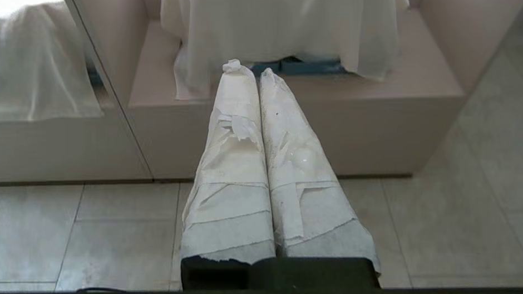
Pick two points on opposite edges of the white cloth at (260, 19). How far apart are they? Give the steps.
Real size ≈ 55.6 cm
Edges: (163, 26), (398, 11)
Apparent size = √((398 − 163)² + (26 − 11)²) = 235 px
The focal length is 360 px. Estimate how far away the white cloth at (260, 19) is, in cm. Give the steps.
Distance from the camera = focal length × real size / apparent size = 360 × 55.6 / 235 = 85.2 cm
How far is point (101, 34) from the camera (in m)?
0.76
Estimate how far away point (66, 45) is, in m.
0.86
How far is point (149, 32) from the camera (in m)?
1.07
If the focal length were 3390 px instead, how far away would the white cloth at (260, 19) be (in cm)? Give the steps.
Distance from the camera = focal length × real size / apparent size = 3390 × 55.6 / 235 = 802.1 cm
